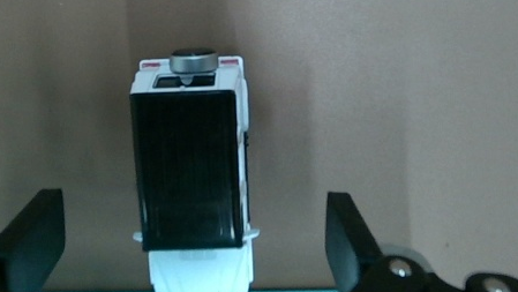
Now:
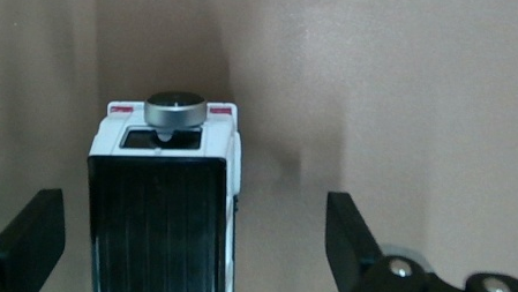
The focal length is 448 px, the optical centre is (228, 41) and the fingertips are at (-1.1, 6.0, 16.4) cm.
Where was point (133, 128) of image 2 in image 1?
[161, 76]
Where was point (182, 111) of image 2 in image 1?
[199, 59]
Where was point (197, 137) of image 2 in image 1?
[212, 79]
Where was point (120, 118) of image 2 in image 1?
[150, 70]
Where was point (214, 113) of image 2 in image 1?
[224, 63]
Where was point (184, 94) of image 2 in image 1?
[199, 48]
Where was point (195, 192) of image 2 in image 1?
[212, 117]
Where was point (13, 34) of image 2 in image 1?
[59, 12]
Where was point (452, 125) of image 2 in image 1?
[423, 68]
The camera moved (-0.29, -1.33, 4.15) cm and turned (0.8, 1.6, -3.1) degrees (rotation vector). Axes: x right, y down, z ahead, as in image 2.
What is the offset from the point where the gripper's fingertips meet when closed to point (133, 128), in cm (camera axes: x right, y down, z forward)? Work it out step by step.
In image 1: (161, 76)
Lens distortion: small
With the camera's turn undone = (161, 76) rotated by (-0.8, -1.6, 3.1) degrees = (146, 78)
Disparity in y = 78 - 128 = -50 px
Pixels from centre = 78 - 41 = 37 px
Depth = (focal length * move down - pixels from centre * move ahead) / disparity = (448 * (-1.33) - 37 * 4.15) / (-50) = (-595.84 - 153.55) / (-50) = -749.39 / (-50) = 15.0 cm
Right of the camera = (x - centre x) * depth / focal length = (133 - 228) * 15.0 / 448 = -3.2 cm
Down from the camera = (y - centre y) * depth / focal length = (128 - 41) * 15.0 / 448 = 2.9 cm
From the fingertips = (right, down, depth) - fingertips = (-3.2, 2.9, 15.0) - (-1.1, 6.0, 16.4) = (-2.1, -3.1, -1.4) cm
Between the fingers? no
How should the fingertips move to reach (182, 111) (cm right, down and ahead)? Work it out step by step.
In image 1: (199, 59)
Lens distortion: small
With the camera's turn undone = (199, 59) rotated by (-0.8, -1.6, 3.1) degrees = (185, 63)
Disparity in y = 63 - 111 = -48 px
Pixels from centre = 63 - 41 = 22 px
Depth = (focal length * move down - pixels from centre * move ahead) / disparity = (448 * (-1.33) - 22 * 4.15) / (-48) = (-595.84 - 91.3) / (-48) = -687.14 / (-48) = 14.3 cm
Right of the camera = (x - centre x) * depth / focal length = (182 - 228) * 14.3 / 448 = -1.5 cm
Down from the camera = (y - centre y) * depth / focal length = (111 - 41) * 14.3 / 448 = 2.2 cm
From the fingertips = (right, down, depth) - fingertips = (-1.5, 2.2, 14.3) - (-1.1, 6.0, 16.4) = (-0.4, -3.8, -2.1) cm
Between the fingers? no
